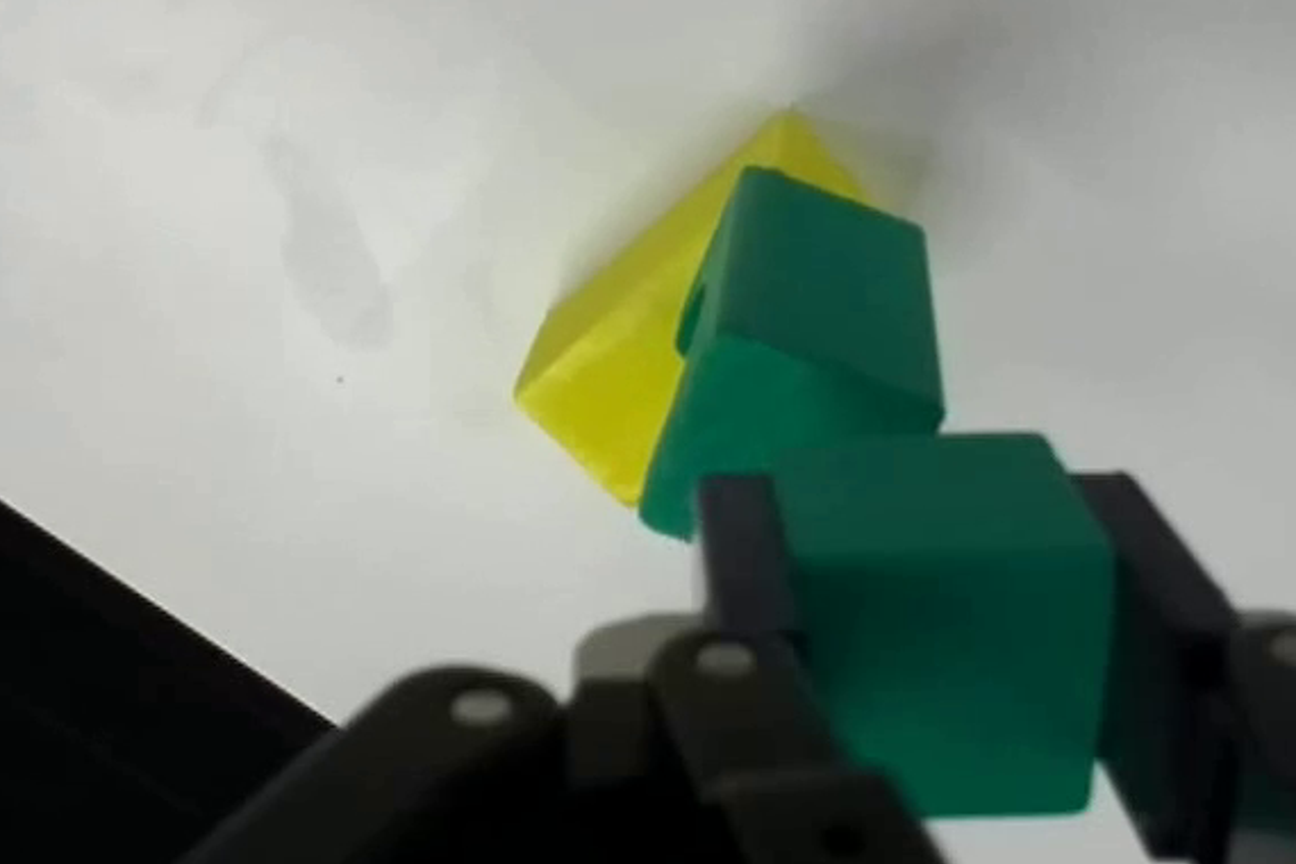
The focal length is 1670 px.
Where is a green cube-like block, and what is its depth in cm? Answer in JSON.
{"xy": [949, 546], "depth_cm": 15.0}
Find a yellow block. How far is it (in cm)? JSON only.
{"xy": [605, 364], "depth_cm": 26.5}
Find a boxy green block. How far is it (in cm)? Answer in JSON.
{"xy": [808, 314], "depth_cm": 20.7}
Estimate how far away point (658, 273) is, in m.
0.260
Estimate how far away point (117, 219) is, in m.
0.297
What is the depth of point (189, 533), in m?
0.324
